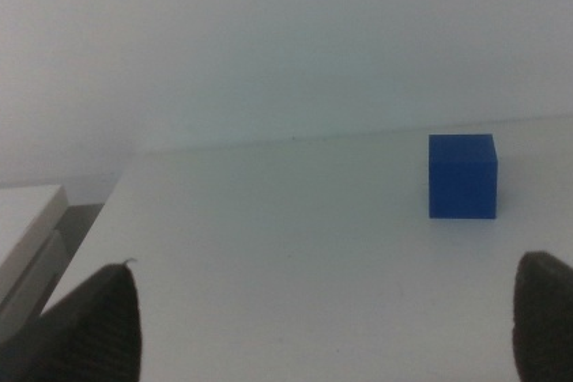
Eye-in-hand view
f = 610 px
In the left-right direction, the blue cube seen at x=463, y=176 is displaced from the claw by 4.6in right.
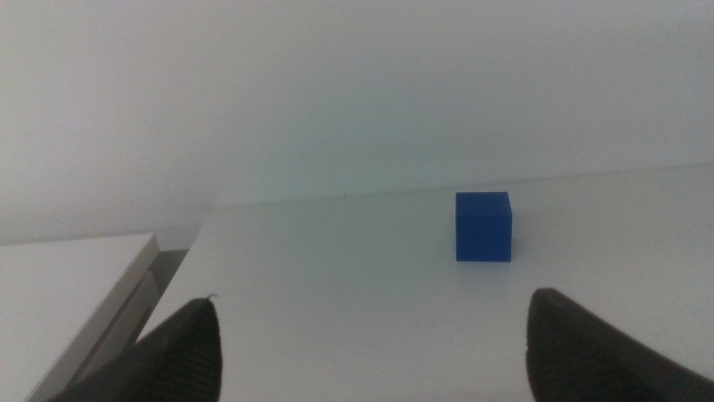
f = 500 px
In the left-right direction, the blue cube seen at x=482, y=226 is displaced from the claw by 4.5in right.
